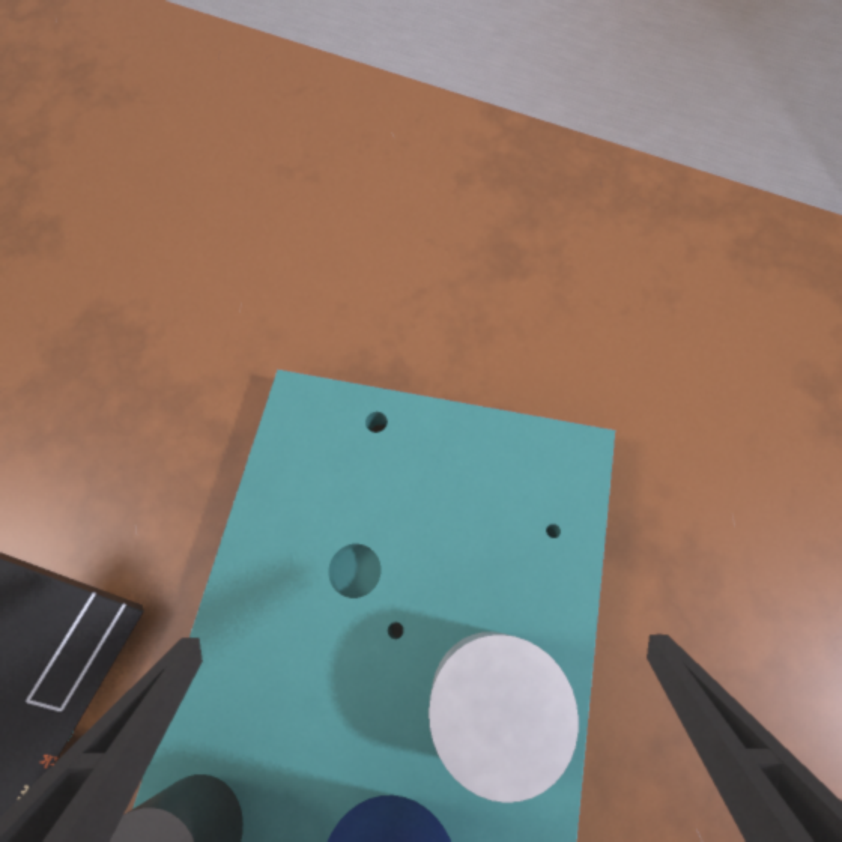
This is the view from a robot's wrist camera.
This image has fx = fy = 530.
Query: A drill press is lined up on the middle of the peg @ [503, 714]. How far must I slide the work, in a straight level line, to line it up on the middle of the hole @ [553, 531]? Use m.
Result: 0.061
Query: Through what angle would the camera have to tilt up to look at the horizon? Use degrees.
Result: 70
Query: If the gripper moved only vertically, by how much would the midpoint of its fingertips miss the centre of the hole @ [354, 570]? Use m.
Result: 0.035
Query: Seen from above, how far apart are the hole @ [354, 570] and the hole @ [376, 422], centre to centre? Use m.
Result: 0.058
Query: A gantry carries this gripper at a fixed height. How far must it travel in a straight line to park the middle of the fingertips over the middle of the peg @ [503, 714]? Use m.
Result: 0.029
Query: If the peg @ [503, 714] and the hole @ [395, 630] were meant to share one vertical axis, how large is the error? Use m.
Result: 0.039
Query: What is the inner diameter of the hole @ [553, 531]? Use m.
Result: 0.005
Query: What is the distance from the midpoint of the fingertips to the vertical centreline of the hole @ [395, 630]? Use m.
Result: 0.013
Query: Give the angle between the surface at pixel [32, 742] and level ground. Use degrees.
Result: 36
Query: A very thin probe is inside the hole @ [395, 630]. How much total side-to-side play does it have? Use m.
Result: 0.006
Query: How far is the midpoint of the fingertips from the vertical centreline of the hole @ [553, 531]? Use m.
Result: 0.057
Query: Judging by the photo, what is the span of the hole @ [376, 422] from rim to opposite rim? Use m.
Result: 0.009
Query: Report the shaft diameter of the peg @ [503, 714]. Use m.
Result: 0.041
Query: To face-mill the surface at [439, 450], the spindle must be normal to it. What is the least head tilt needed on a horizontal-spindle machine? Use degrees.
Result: 90
